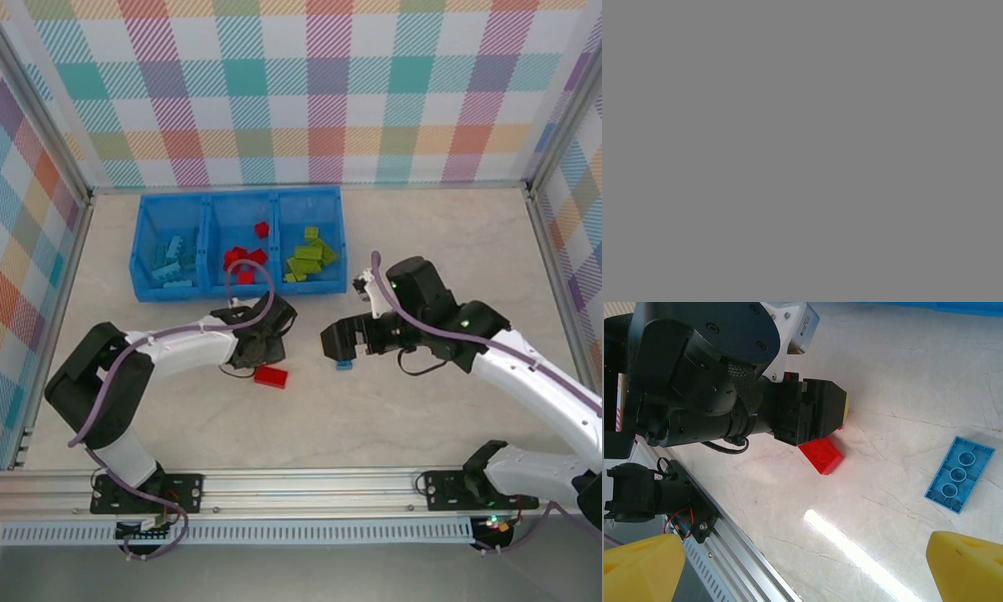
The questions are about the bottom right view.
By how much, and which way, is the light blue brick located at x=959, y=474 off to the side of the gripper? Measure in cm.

Looks like 14.1 cm right.

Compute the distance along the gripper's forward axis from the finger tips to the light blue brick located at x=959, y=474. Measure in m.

Still 0.121 m.

